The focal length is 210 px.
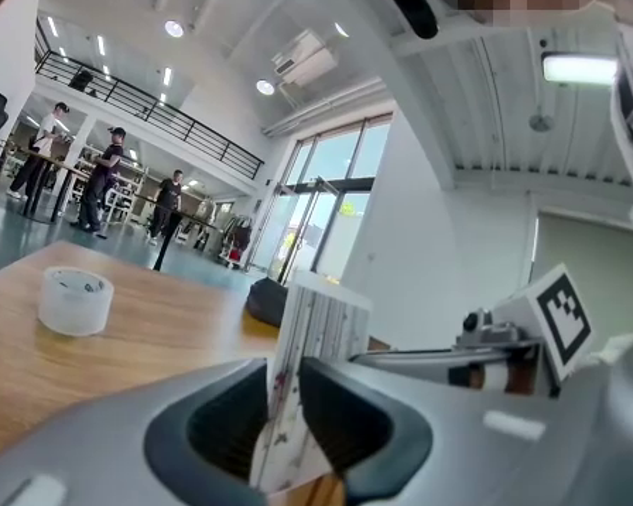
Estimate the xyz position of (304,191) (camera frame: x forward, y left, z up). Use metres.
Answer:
(5.166, 0.274, 1.526)

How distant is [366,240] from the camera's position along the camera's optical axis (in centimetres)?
336.2

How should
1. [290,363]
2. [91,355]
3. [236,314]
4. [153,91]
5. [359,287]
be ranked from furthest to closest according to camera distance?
[153,91]
[359,287]
[236,314]
[91,355]
[290,363]

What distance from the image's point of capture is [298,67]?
395.9 centimetres

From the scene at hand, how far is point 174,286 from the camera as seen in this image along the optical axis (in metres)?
0.561

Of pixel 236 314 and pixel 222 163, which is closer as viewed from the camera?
pixel 236 314

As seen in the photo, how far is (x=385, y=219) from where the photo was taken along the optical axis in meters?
3.238

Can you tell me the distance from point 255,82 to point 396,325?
6894 mm

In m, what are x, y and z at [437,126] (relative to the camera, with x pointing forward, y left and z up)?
(1.922, -1.281, 1.277)

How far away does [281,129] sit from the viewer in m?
5.699

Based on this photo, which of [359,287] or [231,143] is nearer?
[359,287]

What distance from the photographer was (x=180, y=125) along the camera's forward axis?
4.487 meters

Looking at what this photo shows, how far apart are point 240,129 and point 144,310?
6693mm

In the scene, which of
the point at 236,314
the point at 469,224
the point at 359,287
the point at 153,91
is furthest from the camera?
the point at 153,91

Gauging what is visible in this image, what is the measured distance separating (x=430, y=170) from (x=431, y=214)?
0.697 metres

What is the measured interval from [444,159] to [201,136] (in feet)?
18.884

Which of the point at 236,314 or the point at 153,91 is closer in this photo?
the point at 236,314

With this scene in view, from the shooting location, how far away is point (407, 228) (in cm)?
297.2

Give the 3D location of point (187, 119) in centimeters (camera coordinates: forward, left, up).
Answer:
(460.2, 342.9, 375.3)

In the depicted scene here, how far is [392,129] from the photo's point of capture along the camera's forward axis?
355.8 centimetres

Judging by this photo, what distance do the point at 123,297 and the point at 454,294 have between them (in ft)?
9.501

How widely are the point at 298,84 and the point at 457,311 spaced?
6.018 meters

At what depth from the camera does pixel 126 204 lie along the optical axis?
13.248ft
